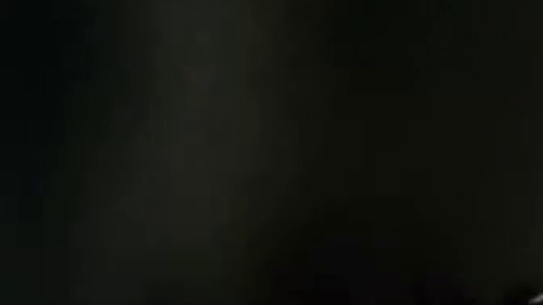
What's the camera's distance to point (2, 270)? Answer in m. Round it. Looks like 0.16 m.
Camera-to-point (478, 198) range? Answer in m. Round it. Its depth is about 0.16 m.
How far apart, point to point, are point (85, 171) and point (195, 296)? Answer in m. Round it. roughly 0.05 m
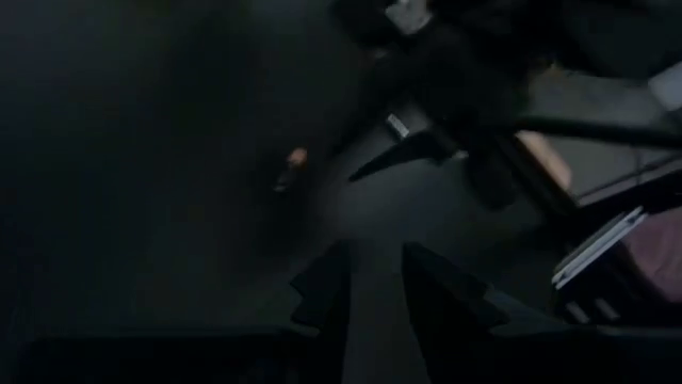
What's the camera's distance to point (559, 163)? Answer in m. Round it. Looks like 0.66 m.
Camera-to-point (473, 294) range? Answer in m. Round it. Its depth is about 0.07 m.
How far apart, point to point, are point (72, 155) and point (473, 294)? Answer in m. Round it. roughly 0.28 m
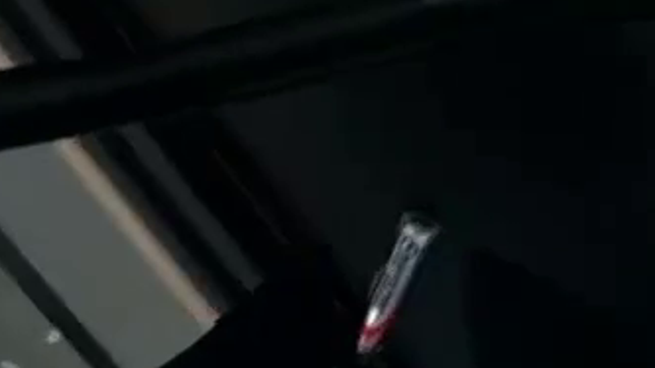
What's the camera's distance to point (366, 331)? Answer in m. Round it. Looks like 0.17 m.
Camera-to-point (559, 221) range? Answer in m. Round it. Its depth is about 0.15 m.
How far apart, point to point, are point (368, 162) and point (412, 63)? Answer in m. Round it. roughly 0.03 m
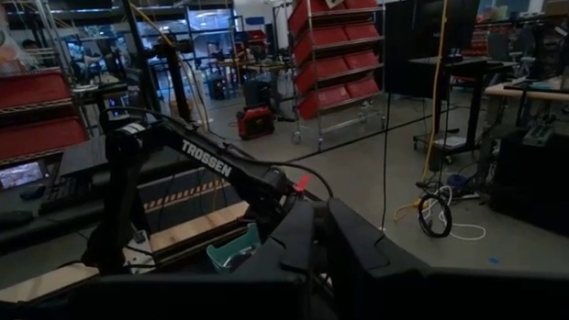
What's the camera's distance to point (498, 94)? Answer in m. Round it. Looks like 2.14 m.
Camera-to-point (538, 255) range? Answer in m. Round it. Its depth is about 1.77 m.
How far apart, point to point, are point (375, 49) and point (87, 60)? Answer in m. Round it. roughly 3.37 m
